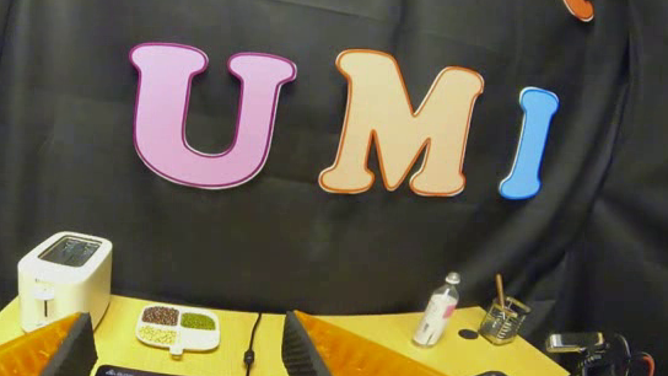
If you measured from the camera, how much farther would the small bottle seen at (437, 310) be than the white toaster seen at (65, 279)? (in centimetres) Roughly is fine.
29cm.
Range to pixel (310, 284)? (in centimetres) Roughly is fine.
83cm.
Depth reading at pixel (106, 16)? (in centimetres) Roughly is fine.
58cm.
